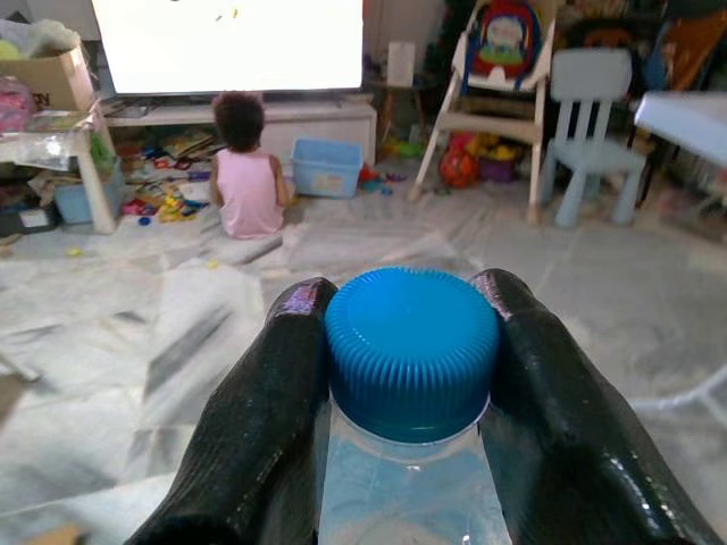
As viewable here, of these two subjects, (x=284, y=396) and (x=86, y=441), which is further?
(x=86, y=441)

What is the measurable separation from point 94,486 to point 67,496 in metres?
0.047

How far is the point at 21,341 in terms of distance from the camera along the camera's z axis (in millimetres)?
1230

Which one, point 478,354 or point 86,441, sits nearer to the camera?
point 478,354

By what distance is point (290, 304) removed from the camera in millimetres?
87

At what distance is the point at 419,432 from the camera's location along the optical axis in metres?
0.071

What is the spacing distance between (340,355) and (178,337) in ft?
4.252

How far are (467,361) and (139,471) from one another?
3.498 ft

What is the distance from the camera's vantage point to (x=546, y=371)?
0.064 m

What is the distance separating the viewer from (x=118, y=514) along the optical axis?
0.869 meters

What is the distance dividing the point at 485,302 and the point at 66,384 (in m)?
1.298

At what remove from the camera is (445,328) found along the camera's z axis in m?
0.073

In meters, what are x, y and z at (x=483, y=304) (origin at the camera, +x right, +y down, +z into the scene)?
(0.021, 0.007, 0.080)

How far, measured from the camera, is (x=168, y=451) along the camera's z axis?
974mm

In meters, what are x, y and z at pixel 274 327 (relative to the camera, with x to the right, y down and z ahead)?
(-0.015, 0.010, 0.076)

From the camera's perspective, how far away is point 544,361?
65mm

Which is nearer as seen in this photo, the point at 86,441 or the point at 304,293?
the point at 304,293
